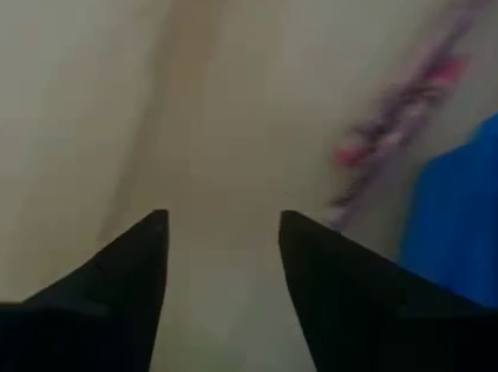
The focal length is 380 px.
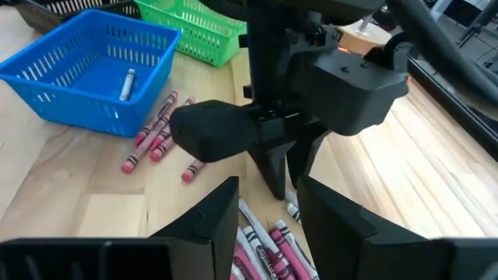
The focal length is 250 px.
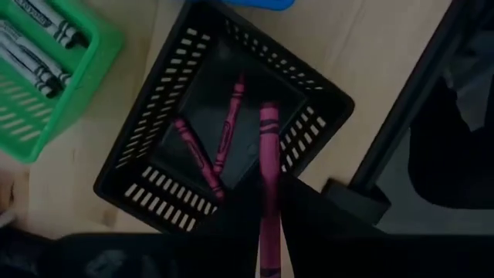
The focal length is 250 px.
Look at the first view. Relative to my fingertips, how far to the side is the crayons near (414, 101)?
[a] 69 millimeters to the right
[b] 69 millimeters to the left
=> [a]
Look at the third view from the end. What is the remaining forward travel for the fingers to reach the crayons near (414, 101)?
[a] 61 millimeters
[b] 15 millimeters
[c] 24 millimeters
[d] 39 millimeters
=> [d]
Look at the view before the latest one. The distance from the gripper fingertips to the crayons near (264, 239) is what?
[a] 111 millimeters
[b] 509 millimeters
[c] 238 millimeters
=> [a]
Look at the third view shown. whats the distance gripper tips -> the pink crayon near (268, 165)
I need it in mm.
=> 14 millimeters
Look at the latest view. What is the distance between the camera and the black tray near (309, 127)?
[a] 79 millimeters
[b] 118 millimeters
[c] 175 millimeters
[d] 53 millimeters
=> [c]
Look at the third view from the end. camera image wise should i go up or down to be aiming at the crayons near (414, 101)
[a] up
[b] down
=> [a]
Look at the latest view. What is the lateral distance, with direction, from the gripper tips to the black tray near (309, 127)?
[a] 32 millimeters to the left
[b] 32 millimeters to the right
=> [b]
